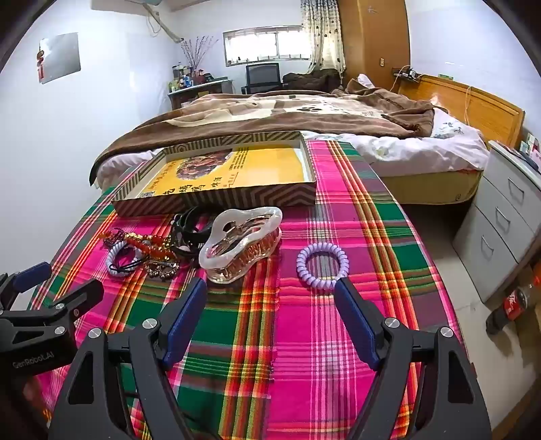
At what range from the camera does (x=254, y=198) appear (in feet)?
0.851

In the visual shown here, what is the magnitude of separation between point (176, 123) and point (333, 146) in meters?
0.772

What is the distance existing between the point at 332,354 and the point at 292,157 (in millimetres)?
341

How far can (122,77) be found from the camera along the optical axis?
115.7cm

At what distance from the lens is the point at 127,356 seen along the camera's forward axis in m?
0.056

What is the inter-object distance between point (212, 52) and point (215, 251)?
302.9 centimetres

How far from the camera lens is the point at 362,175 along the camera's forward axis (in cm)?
31.8

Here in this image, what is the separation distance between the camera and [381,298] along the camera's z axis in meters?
0.158

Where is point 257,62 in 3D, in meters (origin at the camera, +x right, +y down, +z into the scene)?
(-0.146, -2.186, 2.123)

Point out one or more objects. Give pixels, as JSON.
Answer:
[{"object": "purple coil hair tie", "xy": [321, 260]}, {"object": "cola bottle", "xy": [513, 301]}]

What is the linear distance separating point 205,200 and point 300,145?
25.7 cm

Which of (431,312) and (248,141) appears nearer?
(431,312)

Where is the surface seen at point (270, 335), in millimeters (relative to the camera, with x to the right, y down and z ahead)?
(1, 84, 147)

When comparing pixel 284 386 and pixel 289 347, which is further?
pixel 289 347

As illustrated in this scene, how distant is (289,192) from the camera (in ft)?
0.823

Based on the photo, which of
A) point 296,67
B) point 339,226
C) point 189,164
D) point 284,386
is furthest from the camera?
point 296,67

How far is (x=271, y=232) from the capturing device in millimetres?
187

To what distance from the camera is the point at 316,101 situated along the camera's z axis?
1.273 meters
